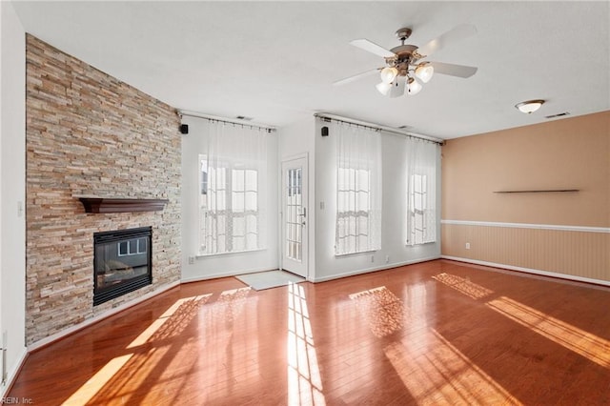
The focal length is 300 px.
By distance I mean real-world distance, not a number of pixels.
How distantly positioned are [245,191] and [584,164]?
18.4 ft

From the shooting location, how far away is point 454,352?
2.60 metres

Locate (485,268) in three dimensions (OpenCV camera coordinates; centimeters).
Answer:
(354, 128, 588)

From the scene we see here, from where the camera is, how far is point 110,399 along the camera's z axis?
197 cm

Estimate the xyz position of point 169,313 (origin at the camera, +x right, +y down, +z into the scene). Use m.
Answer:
(-1.59, 1.28, 3.50)

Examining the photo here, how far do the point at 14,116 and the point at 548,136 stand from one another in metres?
7.16

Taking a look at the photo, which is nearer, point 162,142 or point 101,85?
point 101,85

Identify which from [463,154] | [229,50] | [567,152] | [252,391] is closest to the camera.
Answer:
[252,391]

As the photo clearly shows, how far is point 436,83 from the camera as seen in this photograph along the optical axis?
357 cm

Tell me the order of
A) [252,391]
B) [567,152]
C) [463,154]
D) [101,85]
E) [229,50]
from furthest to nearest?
[463,154] → [567,152] → [101,85] → [229,50] → [252,391]

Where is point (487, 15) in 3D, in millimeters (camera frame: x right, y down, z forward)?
(1379, -1415, 2264)

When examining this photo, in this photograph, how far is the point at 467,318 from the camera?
3328mm

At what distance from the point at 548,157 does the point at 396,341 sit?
15.4ft

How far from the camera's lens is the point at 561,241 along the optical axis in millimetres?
5141

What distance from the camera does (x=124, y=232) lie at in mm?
3625

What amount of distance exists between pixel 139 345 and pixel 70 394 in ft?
2.28

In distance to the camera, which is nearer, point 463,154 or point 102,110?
point 102,110

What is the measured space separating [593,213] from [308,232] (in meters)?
4.61

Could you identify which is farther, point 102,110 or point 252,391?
point 102,110

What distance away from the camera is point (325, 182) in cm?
492

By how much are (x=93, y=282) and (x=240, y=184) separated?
99.0 inches

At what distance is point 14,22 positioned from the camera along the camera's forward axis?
7.40 feet

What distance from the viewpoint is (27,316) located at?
2.54 m
